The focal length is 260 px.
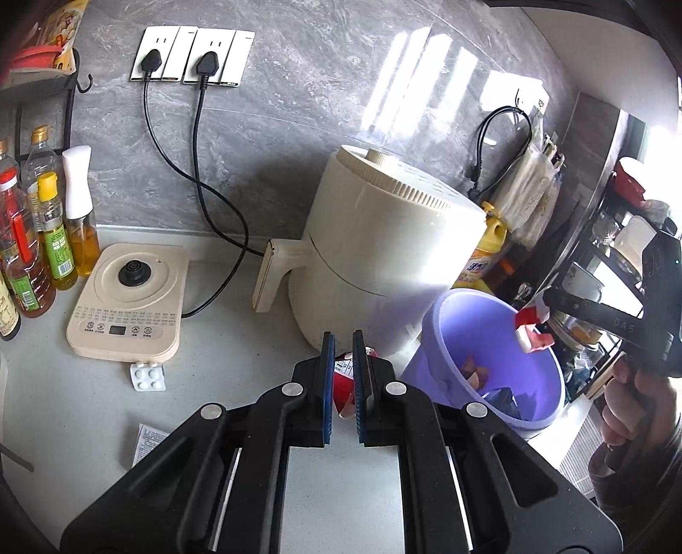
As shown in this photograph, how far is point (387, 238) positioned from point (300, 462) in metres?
0.257

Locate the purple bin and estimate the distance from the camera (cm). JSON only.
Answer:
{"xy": [460, 324], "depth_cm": 31.8}

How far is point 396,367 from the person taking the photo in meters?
0.387

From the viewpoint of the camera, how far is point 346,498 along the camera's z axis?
20.4 cm

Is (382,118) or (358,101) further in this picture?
(382,118)

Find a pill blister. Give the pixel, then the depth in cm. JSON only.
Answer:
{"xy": [148, 377], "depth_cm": 21.9}

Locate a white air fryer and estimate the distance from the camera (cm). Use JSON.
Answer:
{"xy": [375, 256], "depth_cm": 26.6}

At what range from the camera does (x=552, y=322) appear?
519 millimetres

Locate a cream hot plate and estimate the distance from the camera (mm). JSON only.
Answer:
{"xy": [128, 298], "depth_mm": 273}

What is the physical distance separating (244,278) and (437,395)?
358 mm

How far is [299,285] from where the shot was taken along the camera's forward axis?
1.209 ft

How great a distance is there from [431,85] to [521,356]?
469mm

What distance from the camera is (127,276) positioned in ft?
0.961

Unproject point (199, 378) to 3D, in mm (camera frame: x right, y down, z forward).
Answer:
(-170, 127, 265)

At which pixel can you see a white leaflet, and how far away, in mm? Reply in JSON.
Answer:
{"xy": [147, 439], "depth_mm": 163}

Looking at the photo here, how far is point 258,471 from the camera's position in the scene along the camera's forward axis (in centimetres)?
4.5

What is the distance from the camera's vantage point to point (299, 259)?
32.7cm

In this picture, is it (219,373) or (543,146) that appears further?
(543,146)

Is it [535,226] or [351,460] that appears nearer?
[351,460]

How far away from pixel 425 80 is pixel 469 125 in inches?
5.74

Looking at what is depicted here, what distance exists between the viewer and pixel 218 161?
351 mm

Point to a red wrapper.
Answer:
(344, 384)

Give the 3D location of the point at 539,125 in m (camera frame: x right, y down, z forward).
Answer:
(0.507, -0.376, 0.444)
